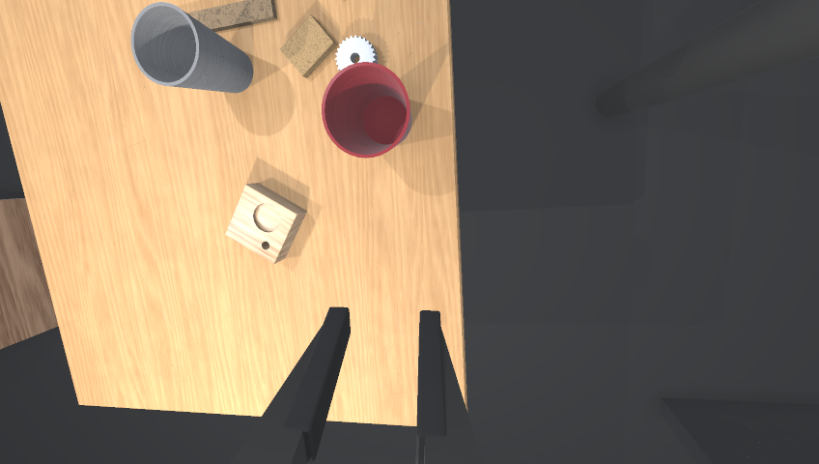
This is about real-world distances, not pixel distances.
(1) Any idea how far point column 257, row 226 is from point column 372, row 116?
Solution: 18.5 centimeters.
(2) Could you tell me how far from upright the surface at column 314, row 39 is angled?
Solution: 90 degrees.
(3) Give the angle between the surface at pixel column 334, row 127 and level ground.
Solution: 81 degrees.
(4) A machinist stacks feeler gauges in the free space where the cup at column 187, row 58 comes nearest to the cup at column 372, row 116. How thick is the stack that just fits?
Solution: 11.6 centimeters.
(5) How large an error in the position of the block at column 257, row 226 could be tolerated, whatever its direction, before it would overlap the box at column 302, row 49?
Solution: 13.7 centimeters.
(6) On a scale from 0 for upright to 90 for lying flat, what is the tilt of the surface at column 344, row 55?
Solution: 90 degrees.
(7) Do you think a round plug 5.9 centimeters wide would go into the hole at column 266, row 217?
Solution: No.
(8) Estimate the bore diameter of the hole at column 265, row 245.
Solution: 1.0 centimeters.
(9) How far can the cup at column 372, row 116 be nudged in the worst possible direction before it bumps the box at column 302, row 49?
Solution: 6.4 centimeters.
